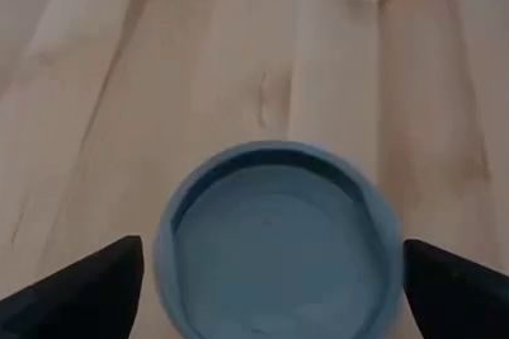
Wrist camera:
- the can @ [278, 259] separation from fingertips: 0.1cm
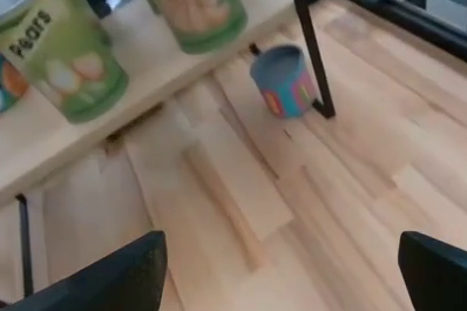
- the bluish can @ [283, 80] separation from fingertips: 33.8cm
